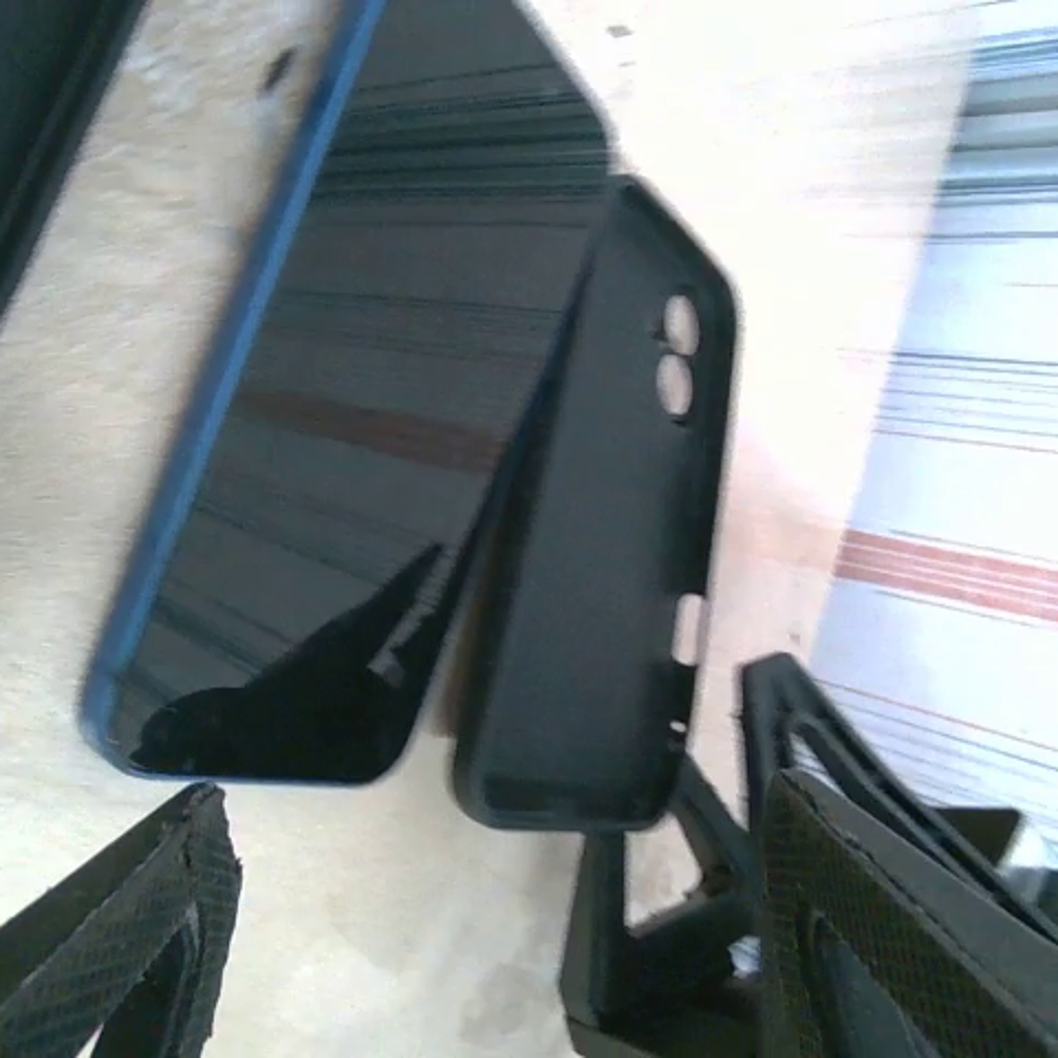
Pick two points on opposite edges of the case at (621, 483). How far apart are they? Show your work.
Physical span: about 15.9 cm
Edge pixels: (552, 829), (675, 217)
Apparent span = sqrt((675 - 552)^2 + (829 - 217)^2) = 624 px
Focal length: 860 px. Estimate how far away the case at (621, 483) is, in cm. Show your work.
Distance from the camera = focal length * physical span / apparent span = 860 * 15.9 / 624 = 21.9 cm
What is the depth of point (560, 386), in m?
0.194
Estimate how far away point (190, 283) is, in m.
0.127
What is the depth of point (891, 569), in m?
0.465
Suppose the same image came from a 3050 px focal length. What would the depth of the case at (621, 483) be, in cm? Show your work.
Distance from the camera = focal length * physical span / apparent span = 3050 * 15.9 / 624 = 77.7 cm
